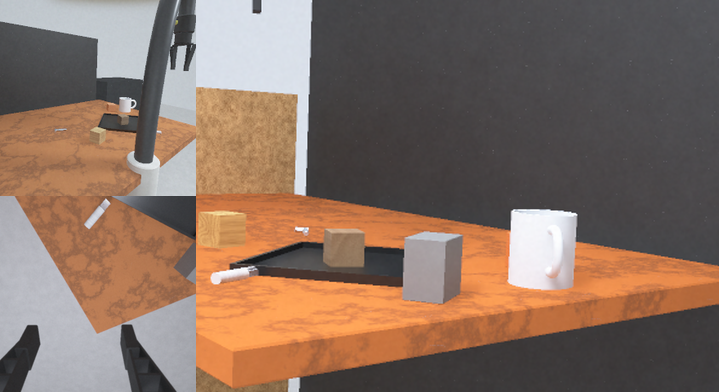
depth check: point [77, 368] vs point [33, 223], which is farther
point [77, 368]

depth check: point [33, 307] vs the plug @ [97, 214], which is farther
point [33, 307]

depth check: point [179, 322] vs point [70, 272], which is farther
point [179, 322]

